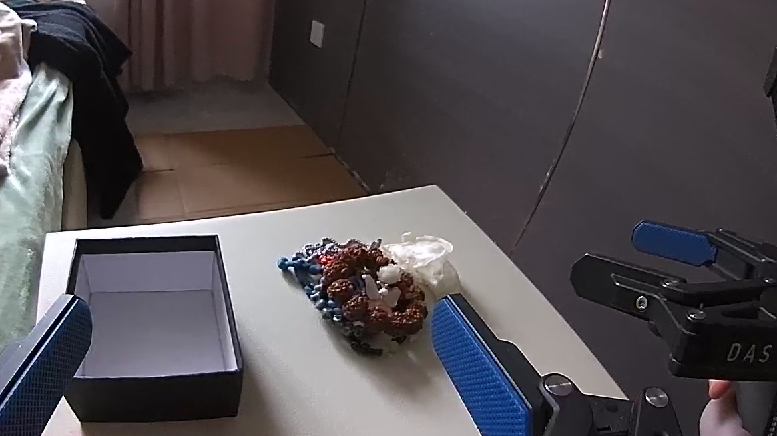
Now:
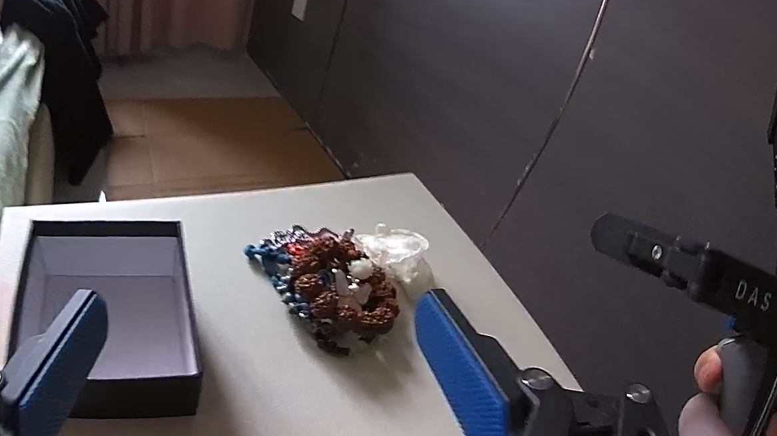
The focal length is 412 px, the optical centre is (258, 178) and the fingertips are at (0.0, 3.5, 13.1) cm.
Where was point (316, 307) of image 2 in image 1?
[348, 309]
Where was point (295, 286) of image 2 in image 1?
[327, 292]
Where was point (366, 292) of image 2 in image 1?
[395, 295]
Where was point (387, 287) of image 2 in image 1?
[415, 289]
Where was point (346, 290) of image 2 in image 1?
[376, 294]
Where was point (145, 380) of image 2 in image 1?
[188, 376]
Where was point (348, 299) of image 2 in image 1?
[379, 302]
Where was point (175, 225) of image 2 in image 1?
[213, 238]
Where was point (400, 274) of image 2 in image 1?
[427, 277]
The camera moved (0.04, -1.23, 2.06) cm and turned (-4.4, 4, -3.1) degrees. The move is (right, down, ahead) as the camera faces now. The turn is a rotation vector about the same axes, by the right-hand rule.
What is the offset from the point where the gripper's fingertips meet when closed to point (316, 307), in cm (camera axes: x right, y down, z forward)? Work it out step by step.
In image 1: (348, 309)
Lens distortion: too large to triangulate
Depth ~ 26.7 cm
Right of the camera ~ 3.9 cm
Down from the camera ~ 8.7 cm
Offset = (right, down, depth) - fingertips = (3.9, 8.7, 26.7) - (0.0, 3.5, 13.1) = (3.9, 5.2, 13.6) cm
Would closing now pinch that exact spot? no
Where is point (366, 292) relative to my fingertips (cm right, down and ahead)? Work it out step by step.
In image 1: (395, 295)
Lens distortion: too large to triangulate
Depth ~ 30.3 cm
Right of the camera ~ 8.3 cm
Down from the camera ~ 8.9 cm
Offset = (right, down, depth) - fingertips = (8.3, 8.9, 30.3) - (0.0, 3.5, 13.1) = (8.3, 5.4, 17.2) cm
Would closing now pinch that exact spot? no
